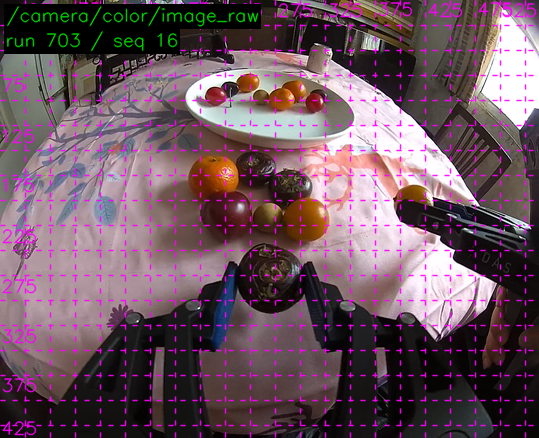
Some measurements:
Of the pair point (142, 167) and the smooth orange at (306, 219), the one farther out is point (142, 167).
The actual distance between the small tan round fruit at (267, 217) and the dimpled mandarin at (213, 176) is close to 56 millimetres.
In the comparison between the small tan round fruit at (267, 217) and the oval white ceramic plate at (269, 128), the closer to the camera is the small tan round fruit.
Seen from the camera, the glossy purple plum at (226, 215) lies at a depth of 145 millimetres.
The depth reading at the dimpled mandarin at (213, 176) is 164 millimetres.
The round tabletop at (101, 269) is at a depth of 129 millimetres.
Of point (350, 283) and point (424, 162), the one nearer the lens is point (350, 283).
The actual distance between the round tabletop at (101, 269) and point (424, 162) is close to 468 millimetres.
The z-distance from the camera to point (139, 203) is 173 millimetres.
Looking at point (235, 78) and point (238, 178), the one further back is point (235, 78).
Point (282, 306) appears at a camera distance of 105 millimetres.
